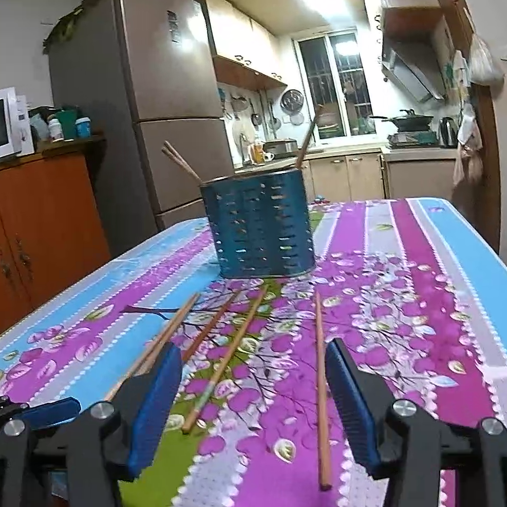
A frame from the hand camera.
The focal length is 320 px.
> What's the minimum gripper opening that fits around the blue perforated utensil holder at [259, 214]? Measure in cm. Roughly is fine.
The blue perforated utensil holder at [259, 214]: about 13 cm.
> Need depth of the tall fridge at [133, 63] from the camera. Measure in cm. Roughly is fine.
Maybe 89 cm.
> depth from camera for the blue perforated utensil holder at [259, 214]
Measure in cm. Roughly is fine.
Estimated at 40 cm.
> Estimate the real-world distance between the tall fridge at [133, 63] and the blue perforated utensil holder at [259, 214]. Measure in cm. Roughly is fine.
Looks like 95 cm.
